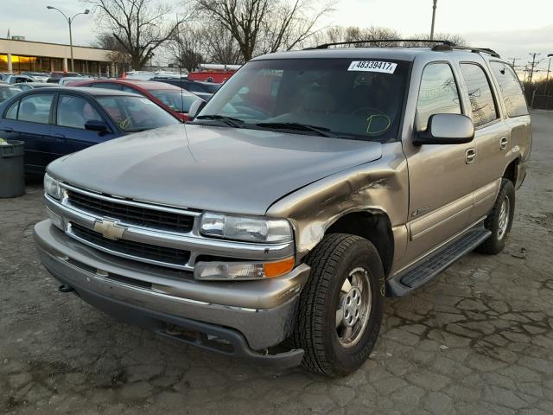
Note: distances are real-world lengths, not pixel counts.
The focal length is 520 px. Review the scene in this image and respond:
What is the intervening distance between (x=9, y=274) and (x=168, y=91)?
275 inches

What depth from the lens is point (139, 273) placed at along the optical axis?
2566 millimetres

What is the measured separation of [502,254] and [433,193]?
2.35m

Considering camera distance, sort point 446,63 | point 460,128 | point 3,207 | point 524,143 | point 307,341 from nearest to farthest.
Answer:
point 307,341, point 460,128, point 446,63, point 524,143, point 3,207

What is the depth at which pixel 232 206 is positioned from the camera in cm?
237

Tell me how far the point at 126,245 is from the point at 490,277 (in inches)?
138

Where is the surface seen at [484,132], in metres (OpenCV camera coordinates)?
(1.73, -0.62, 4.34)

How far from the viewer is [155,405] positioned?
9.18ft

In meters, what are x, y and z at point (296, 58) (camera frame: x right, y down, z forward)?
(0.16, -1.14, 4.00)

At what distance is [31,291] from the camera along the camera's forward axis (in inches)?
164

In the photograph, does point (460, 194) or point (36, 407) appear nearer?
point (36, 407)

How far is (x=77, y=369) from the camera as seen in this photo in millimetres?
3104

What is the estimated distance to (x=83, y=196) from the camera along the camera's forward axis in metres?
2.86

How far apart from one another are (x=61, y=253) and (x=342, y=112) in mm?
1965

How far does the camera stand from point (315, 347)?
2.65 metres

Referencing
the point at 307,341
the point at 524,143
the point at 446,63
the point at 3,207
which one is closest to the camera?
the point at 307,341

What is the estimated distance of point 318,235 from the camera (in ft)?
8.47

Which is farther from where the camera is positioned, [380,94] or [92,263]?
[380,94]

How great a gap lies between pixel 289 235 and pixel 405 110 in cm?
146

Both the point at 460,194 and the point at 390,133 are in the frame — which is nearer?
the point at 390,133

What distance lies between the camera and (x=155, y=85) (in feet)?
35.8

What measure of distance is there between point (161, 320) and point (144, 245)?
1.24 ft

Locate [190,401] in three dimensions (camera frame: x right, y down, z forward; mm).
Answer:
(-467, 1055, 2834)
